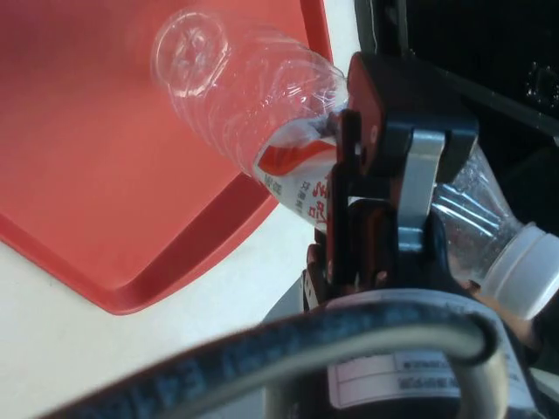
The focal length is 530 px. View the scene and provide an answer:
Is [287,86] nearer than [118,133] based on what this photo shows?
Yes

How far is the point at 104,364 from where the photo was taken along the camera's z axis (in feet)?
1.373

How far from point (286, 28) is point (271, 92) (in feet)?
0.467

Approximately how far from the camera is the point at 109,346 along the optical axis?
16.18 inches

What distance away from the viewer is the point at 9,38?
0.238 meters

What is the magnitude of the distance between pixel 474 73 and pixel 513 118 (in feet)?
0.624

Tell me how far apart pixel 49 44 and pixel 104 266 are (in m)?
0.155

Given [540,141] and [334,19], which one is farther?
[540,141]

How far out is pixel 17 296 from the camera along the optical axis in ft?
1.050

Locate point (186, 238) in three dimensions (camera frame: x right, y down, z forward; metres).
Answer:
(-0.072, 0.015, 0.404)

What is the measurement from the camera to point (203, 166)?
37.9cm

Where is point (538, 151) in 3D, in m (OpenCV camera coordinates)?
(0.763, -0.200, 1.594)

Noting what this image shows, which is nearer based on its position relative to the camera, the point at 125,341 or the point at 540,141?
the point at 125,341

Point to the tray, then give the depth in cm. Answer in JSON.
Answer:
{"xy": [87, 174], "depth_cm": 30.8}

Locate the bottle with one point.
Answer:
(245, 95)

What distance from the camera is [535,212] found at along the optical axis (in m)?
1.417

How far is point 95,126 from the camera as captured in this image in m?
0.295

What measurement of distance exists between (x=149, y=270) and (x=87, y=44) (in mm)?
177

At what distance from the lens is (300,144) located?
22.8 centimetres
